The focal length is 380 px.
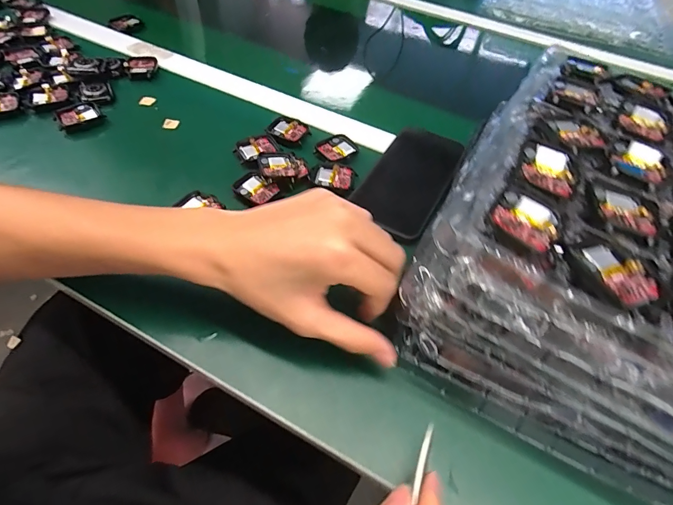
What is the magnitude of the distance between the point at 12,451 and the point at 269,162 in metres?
0.37

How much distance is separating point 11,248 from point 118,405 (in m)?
0.25

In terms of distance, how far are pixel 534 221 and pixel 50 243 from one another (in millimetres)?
297

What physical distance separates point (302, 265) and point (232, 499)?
0.31 meters

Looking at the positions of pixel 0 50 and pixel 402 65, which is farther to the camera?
pixel 402 65

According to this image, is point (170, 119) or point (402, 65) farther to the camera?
point (402, 65)

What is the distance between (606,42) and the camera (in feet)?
2.24

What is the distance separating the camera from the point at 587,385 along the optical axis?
0.20m

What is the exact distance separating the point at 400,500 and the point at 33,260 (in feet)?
0.92

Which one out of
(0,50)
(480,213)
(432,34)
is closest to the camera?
(480,213)

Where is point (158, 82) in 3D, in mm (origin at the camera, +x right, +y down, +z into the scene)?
(-233, -222, 489)

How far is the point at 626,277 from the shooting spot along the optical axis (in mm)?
185

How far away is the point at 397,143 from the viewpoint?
42.7 cm

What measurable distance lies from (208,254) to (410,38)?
3.059ft

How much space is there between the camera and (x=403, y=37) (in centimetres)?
94.4

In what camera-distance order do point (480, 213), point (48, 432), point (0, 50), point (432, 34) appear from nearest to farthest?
point (480, 213), point (48, 432), point (0, 50), point (432, 34)

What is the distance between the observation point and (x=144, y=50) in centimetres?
52.4

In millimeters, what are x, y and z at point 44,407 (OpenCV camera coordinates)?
(-292, 155, 376)

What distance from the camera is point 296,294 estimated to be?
0.24 metres

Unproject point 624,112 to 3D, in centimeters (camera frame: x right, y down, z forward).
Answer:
(21.7, -10.5, 28.4)

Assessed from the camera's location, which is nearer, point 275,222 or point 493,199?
point 493,199

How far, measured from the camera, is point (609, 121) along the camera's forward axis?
0.28 meters

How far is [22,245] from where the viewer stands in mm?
246
